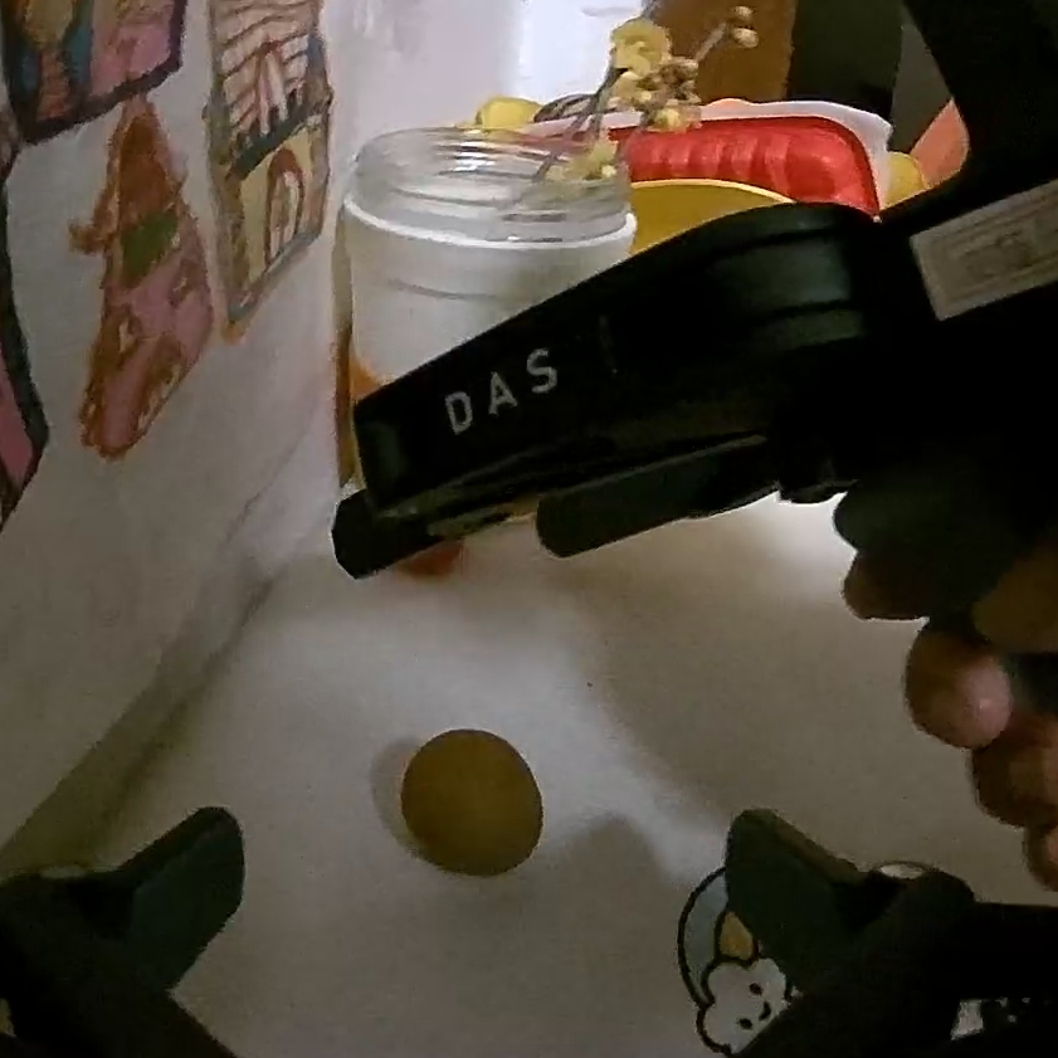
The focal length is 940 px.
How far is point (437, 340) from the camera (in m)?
0.250
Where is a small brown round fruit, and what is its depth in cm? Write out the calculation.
Position in the image: (466, 794)
Edges: (471, 730), (471, 874)
Apparent span = 874 - 730 = 144 px
True span ≈ 2.9 cm
Depth = focal length × true span / apparent span = 940 × 2.9 / 144 = 18.9 cm
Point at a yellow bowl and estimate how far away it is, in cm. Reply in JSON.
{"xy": [654, 209], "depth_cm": 27.9}
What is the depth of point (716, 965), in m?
0.169
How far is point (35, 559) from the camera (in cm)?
13.4
